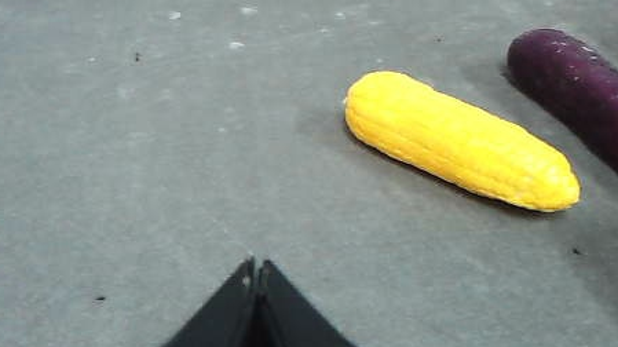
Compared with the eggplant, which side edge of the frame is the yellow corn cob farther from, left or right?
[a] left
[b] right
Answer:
b
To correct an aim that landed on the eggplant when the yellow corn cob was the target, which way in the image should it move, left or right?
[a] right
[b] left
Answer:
b
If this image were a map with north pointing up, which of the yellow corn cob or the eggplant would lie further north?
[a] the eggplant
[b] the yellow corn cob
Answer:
a
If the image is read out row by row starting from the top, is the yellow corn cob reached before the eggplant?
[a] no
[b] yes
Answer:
a
